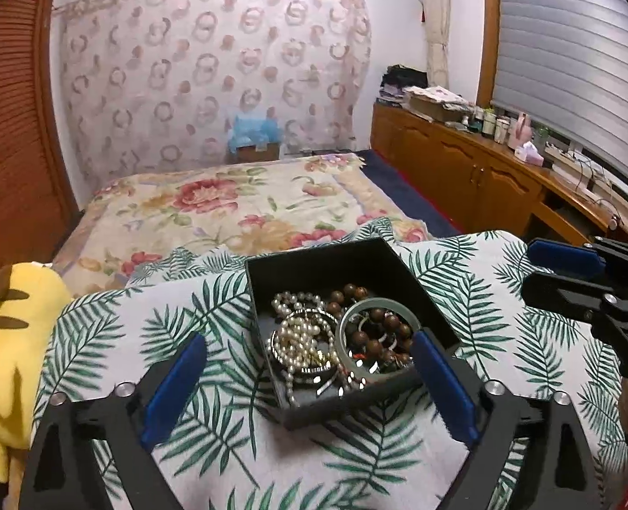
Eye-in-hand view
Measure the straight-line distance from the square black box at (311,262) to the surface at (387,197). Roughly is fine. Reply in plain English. roughly 91 centimetres
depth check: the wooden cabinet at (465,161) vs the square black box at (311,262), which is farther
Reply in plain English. The wooden cabinet lies farther out.
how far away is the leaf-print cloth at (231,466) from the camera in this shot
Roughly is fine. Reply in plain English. It's 14 centimetres away.
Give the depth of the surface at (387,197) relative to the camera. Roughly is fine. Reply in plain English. About 106 centimetres.
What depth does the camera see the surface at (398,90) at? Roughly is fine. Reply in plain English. Somewhere near 172 centimetres.
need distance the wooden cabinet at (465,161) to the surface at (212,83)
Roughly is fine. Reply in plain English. It comes to 168 centimetres.
